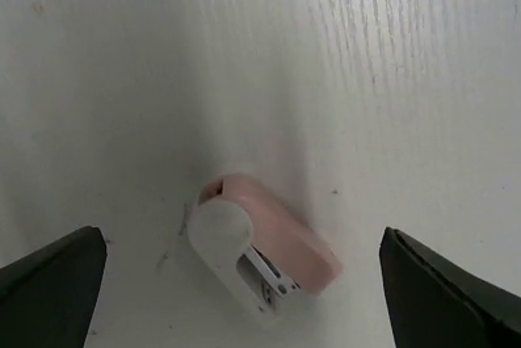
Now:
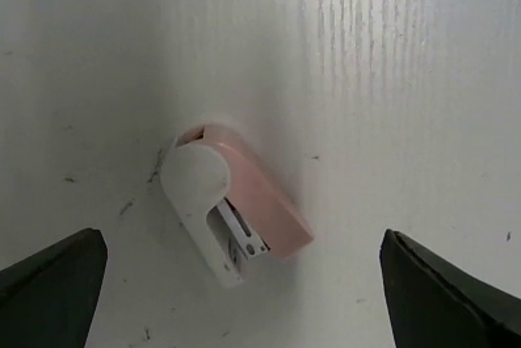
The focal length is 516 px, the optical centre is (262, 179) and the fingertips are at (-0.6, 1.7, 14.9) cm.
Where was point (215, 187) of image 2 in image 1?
[239, 238]
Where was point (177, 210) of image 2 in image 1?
[207, 263]
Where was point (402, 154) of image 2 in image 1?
[418, 178]
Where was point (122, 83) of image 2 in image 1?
[143, 148]
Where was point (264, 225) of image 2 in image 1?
[291, 265]
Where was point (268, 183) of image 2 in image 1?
[290, 225]
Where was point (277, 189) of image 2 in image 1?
[300, 229]
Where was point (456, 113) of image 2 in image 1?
[466, 132]
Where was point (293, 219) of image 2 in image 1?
[318, 256]
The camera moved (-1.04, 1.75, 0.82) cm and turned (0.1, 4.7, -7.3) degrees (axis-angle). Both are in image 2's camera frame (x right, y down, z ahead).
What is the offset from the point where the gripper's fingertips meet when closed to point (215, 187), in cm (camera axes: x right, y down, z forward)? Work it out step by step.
In image 1: (239, 238)
Lens distortion: small
With the camera's turn undone = (239, 238) rotated by (-0.1, -4.7, 7.3) degrees = (189, 233)
Parallax in y = 233 - 187 = 46 px
Pixels from centre = 233 - 179 = 54 px
Depth = (focal length * move down - pixels from centre * move ahead) / parallax = (516 * 1.75 - 54 * 0.82) / 46 = (903 - 44.28) / 46 = 858.72 / 46 = 18.7 cm
Right of the camera = (x - centre x) * depth / focal length = (215 - 262) * 18.7 / 516 = -1.7 cm
Down from the camera = (y - centre y) * depth / focal length = (187 - 179) * 18.7 / 516 = 0.3 cm
Offset = (right, down, depth) - fingertips = (-1.7, 0.3, 18.7) - (-0.6, 1.7, 14.9) = (-1.1, -1.4, 3.8) cm
Between the fingers? no
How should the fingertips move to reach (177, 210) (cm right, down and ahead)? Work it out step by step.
In image 1: (207, 263)
Lens distortion: small
With the camera's turn undone = (207, 263) rotated by (-0.1, -4.7, 7.3) degrees = (153, 255)
Parallax in y = 255 - 210 = 45 px
Pixels from centre = 255 - 179 = 76 px
Depth = (focal length * move down - pixels from centre * move ahead) / parallax = (516 * 1.75 - 76 * 0.82) / 45 = (903 - 62.32) / 45 = 840.68 / 45 = 18.7 cm
Right of the camera = (x - centre x) * depth / focal length = (177 - 262) * 18.7 / 516 = -3.1 cm
Down from the camera = (y - centre y) * depth / focal length = (210 - 179) * 18.7 / 516 = 1.1 cm
Offset = (right, down, depth) - fingertips = (-3.1, 1.1, 18.7) - (-0.6, 1.7, 14.9) = (-2.5, -0.6, 3.8) cm
Between the fingers? no
